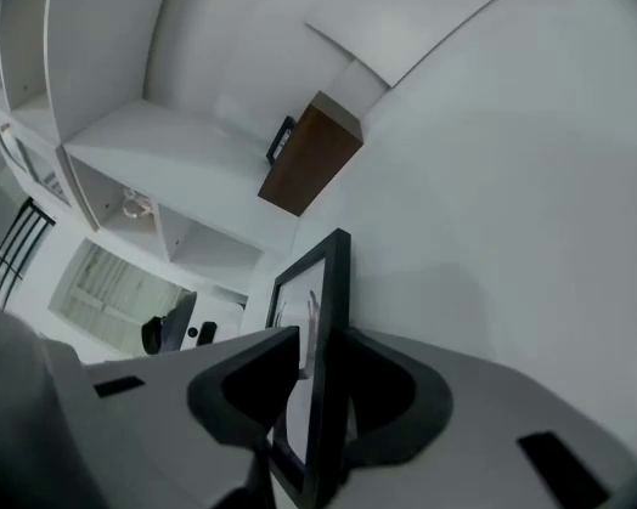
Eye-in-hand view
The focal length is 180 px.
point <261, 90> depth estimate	11.1 in
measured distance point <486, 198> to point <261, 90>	16.5 in
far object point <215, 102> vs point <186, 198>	point <215, 102>
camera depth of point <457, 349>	2.8 in
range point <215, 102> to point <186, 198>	9.8 in
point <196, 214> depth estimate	10.2 in
